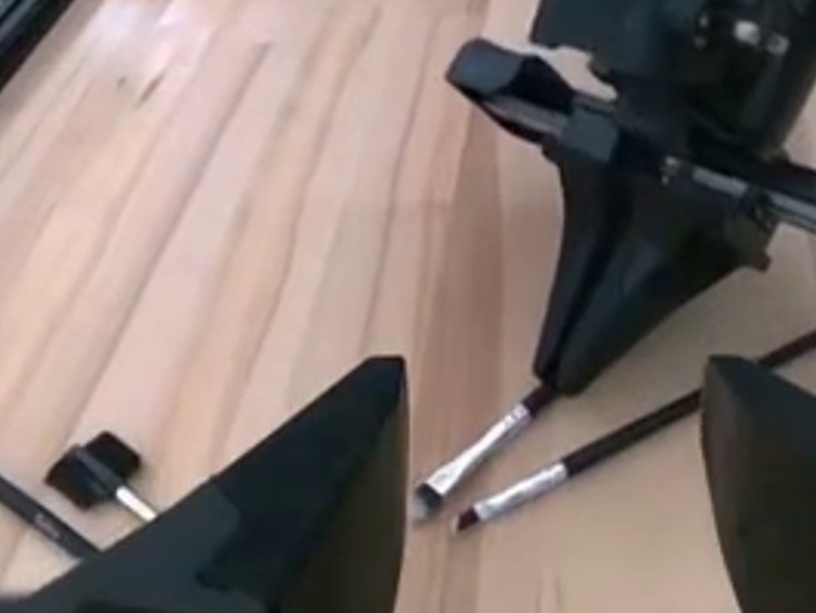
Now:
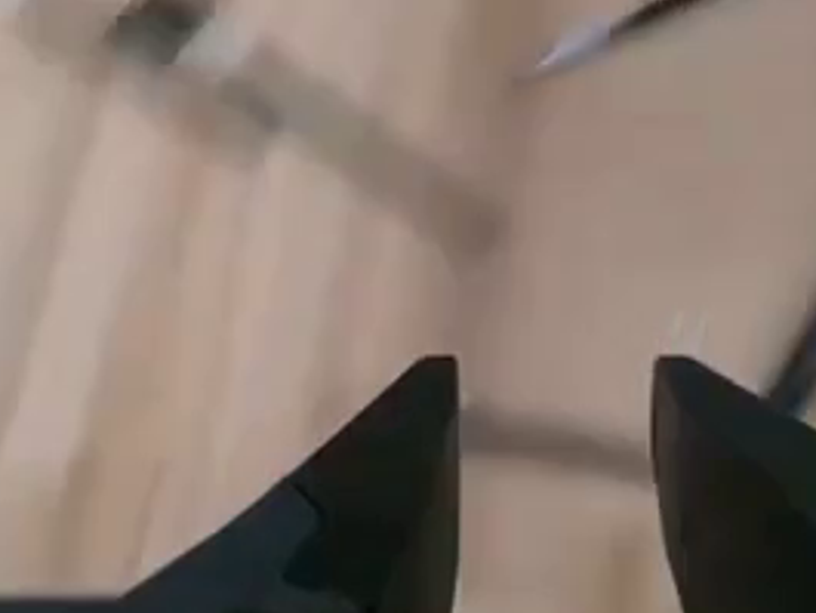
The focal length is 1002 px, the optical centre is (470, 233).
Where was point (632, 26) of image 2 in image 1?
[579, 470]
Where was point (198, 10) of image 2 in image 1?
[128, 469]
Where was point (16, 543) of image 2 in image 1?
out of view
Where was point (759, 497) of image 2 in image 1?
on the gripper
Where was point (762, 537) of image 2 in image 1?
on the gripper
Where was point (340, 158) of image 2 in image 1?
out of view
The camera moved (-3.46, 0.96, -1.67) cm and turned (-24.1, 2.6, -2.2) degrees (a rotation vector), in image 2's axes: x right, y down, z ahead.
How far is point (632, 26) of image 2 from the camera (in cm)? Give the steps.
Same point in image 1: (579, 470)
Lens distortion: small
Without the rotation = (579, 470) rotated by (24.1, -2.6, 2.2) degrees = (531, 45)
Disparity in x = 531 - 632 = -101 px
Pixels from centre = 531 - 470 = 61 px
Depth = (focal length * move right - pixels from centre * move ahead) / disparity = (1002 * (-3.46) - 61 * (-1.67)) / (-101) = (-3466.92 - (-101.87)) / (-101) = -3365.05 / (-101) = 33.3 cm
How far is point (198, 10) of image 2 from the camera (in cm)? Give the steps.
Same point in image 1: (128, 469)
Lens distortion: small
Without the rotation = (128, 469) rotated by (24.1, -2.6, 2.2) degrees = (78, 27)
Disparity in x = 78 - 198 = -120 px
Pixels from centre = 78 - 470 = -392 px
Depth = (focal length * move right - pixels from centre * move ahead) / disparity = (1002 * (-3.46) - (-392) * (-1.67)) / (-120) = (-3466.92 - 654.64) / (-120) = -4121.56 / (-120) = 34.3 cm
